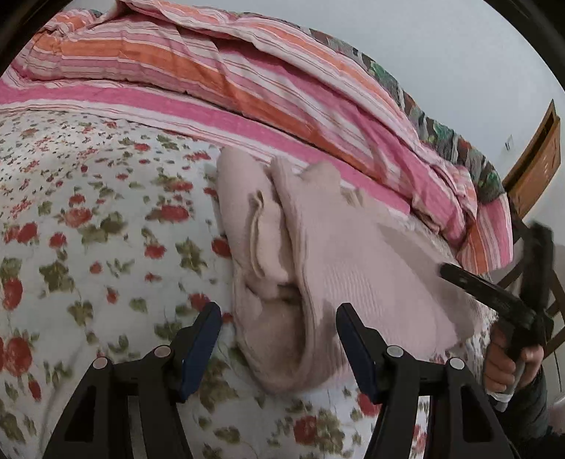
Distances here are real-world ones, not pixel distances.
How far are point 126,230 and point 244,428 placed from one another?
13.3cm

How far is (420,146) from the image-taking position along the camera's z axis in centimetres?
42.8

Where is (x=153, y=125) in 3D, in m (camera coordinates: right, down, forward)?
(-0.163, -0.137, 0.237)

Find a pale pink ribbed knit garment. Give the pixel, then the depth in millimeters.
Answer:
(319, 258), 145 millimeters

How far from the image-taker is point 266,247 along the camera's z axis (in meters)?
0.14

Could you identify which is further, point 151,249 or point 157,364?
point 151,249

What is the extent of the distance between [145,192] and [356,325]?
0.558ft

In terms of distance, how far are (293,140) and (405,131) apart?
0.25 meters

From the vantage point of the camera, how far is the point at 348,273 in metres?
0.15

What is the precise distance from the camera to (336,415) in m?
0.10

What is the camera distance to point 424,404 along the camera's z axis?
0.12 m

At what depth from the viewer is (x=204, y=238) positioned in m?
0.15

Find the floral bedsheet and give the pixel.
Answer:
(79, 232)

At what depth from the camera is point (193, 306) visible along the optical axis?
4.35 inches

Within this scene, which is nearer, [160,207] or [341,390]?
[341,390]

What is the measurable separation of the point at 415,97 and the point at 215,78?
0.60 m

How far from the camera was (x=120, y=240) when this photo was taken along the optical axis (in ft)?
0.37

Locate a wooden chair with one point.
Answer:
[561,302]

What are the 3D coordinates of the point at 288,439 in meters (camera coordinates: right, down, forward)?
(0.004, 0.102, 0.076)

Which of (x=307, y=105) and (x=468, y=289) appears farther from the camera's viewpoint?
(x=307, y=105)
